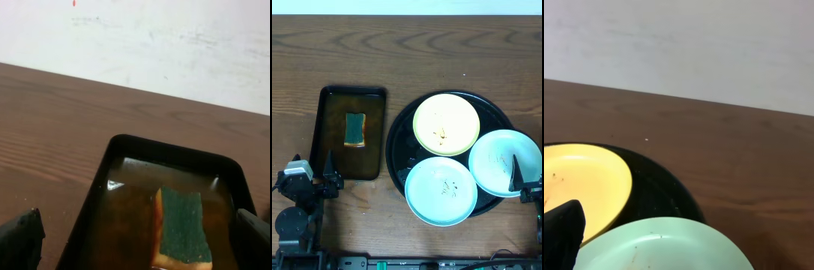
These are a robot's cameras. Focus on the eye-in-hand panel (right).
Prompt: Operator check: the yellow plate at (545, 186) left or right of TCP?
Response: Left

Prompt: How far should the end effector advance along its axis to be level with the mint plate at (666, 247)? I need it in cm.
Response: 10.6cm

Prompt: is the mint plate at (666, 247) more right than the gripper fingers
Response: No

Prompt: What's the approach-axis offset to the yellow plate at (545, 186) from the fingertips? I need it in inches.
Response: 7.1in

